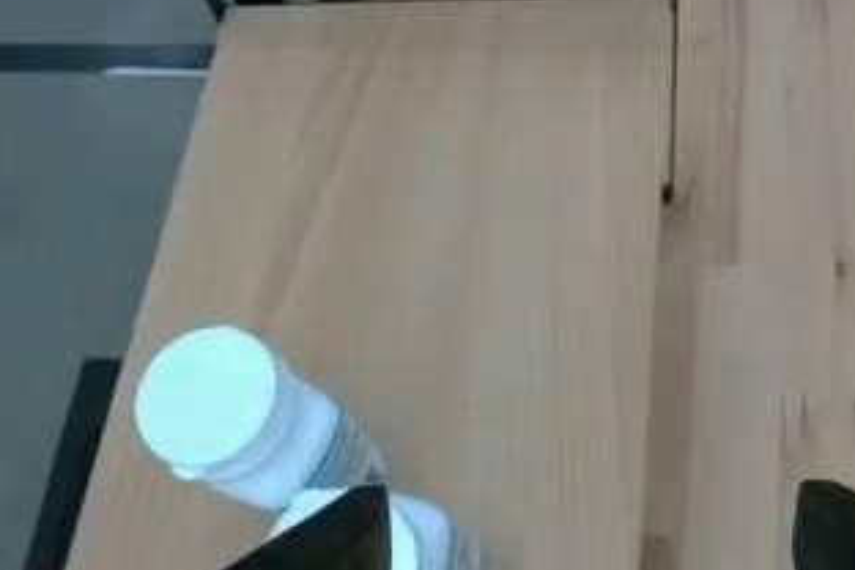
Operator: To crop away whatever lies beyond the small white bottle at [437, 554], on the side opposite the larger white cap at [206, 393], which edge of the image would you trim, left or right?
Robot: right
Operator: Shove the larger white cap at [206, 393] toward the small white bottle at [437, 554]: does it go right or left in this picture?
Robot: right
